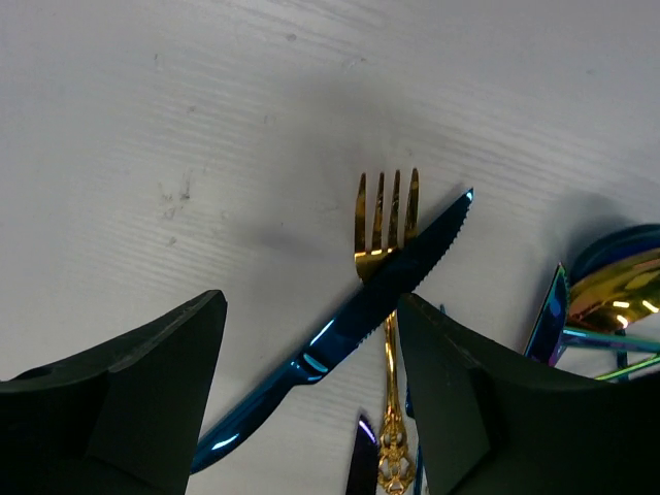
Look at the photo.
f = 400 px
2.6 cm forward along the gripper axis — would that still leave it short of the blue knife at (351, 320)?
no
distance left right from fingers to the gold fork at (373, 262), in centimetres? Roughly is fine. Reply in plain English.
Looks like 3 cm right.
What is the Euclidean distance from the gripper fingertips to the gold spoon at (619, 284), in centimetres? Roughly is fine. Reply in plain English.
That's about 12 cm.
